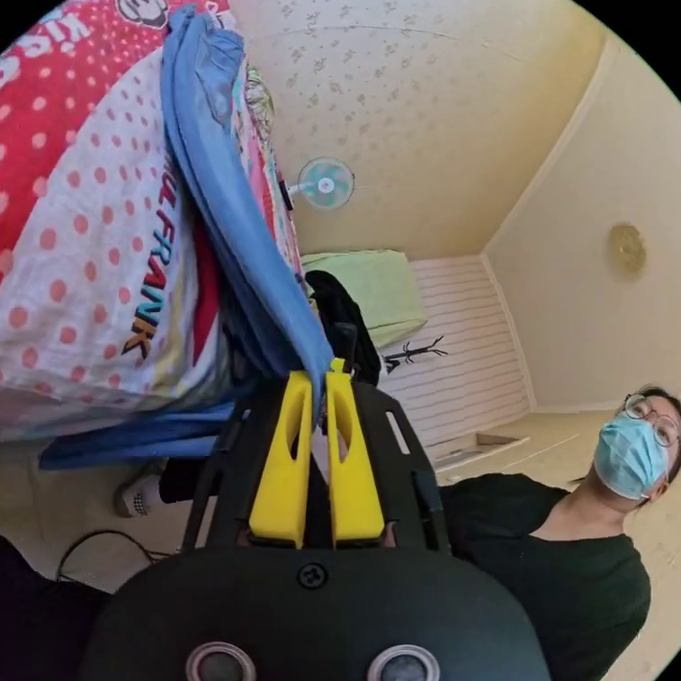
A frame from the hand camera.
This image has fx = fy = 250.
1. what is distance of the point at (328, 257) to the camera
2.38 meters.
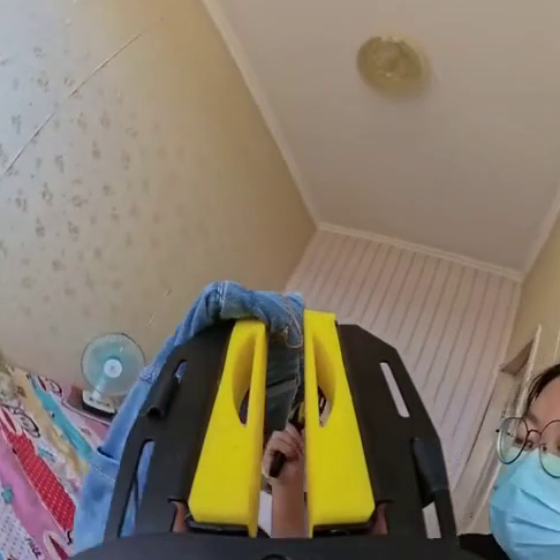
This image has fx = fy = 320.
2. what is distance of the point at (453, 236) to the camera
2.34 meters.
